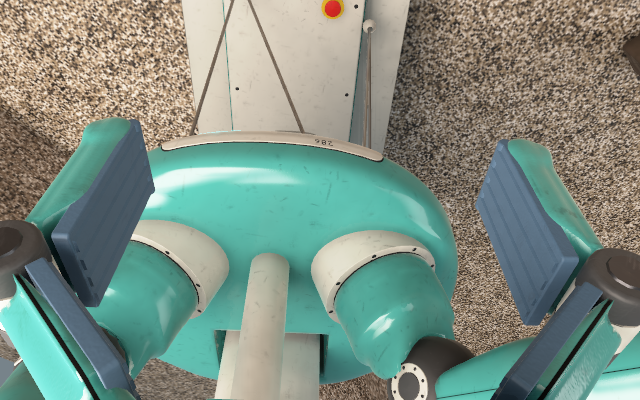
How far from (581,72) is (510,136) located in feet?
0.830

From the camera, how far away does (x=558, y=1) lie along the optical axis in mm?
1182

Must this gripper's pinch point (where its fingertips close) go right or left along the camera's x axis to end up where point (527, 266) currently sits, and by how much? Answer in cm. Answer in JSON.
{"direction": "right", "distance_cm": 4.9}

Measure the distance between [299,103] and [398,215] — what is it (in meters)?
0.625

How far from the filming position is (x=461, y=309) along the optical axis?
2.026m

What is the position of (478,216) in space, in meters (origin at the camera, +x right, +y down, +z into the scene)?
(0.558, 0.058, 1.667)

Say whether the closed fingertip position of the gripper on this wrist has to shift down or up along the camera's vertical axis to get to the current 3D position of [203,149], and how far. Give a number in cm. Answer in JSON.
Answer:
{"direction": "up", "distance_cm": 4.9}

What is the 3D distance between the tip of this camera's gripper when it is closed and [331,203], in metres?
0.429

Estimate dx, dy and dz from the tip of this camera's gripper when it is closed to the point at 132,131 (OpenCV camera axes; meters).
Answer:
(-0.048, -0.007, -0.014)

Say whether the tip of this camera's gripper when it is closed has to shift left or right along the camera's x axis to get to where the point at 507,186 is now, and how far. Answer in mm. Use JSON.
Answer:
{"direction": "right", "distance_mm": 48}

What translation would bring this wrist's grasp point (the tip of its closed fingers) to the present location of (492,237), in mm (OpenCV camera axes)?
(48, 21, -6)

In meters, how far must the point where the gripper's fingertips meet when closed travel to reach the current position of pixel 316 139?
0.444

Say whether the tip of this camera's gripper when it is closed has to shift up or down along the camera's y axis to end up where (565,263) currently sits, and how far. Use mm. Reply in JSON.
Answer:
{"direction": "down", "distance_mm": 24}

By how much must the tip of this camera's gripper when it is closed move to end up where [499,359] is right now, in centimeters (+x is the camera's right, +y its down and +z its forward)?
(16.4, 15.6, 29.6)

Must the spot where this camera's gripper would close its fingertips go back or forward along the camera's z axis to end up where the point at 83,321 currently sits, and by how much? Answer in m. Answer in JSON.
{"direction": "back", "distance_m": 0.057}

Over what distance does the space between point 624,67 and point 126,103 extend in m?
1.404

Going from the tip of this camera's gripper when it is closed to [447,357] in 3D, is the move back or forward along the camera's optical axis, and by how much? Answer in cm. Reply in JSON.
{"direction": "forward", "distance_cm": 35.1}

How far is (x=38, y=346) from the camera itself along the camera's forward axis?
0.082m

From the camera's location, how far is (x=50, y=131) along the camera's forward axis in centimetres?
144.8

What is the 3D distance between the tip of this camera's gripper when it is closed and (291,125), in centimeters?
105.2
